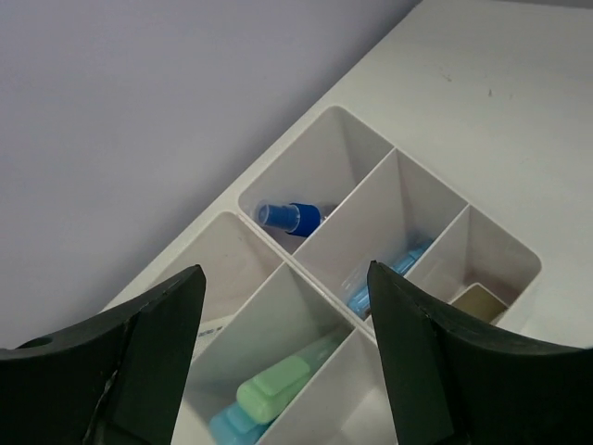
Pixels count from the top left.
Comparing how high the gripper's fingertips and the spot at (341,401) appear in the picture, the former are higher.
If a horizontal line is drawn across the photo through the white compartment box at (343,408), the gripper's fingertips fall above it.
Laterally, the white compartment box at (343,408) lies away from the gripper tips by 3.4 cm to the right.
